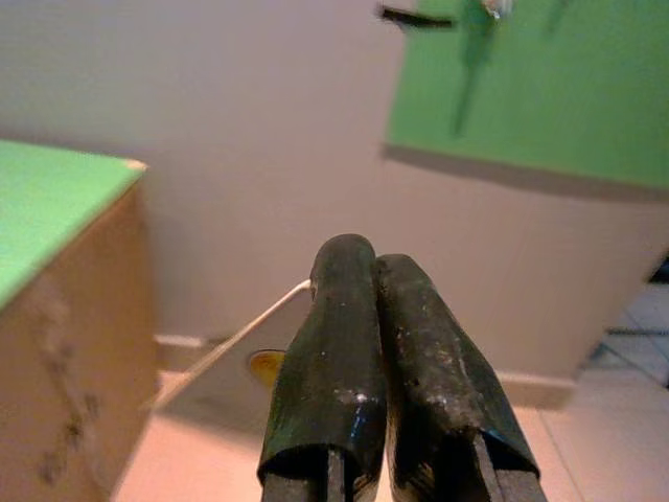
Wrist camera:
**What's the camera's distance to the point at (x=574, y=289)?**
84.8 centimeters

**What is the depth value of the point at (x=25, y=301)?**
39.4 centimeters

**Camera distance of the point at (x=116, y=223)?**
55.0 centimeters

